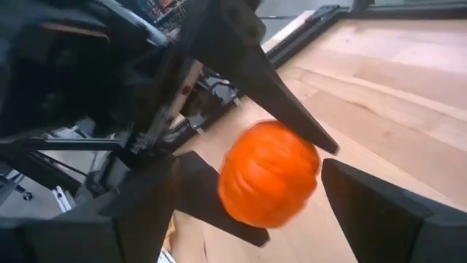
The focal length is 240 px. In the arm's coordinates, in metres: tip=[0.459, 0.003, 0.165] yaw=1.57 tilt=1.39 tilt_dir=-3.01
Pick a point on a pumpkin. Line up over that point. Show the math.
Pumpkin: pixel (266, 175)
Spot straight below the gripper: (255, 169)
Gap right in the picture ≈ 0.004 m
Gap up in the picture ≈ -0.005 m
Picture right, in the arm's axes = (cos(yaw), sin(yaw)) = (cos(1.57), sin(1.57)) = (0.001, 1.000)
Picture up, in the arm's axes = (-sin(yaw), cos(yaw)) = (-1.000, 0.001)
Move = gap right × picture right + gap up × picture up = 0.004 × (0.001, 1.000) + (-0.005) × (-1.000, 0.001) = (0.005, 0.004) m
Goal = tip + move = (0.459, 0.003) + (0.005, 0.004) = (0.464, 0.007) m
Distance to move = √(0.005² + 0.004²) = 0.006 m
Lined up already (within 0.02 m)? 0.006 < 0.02, so yes
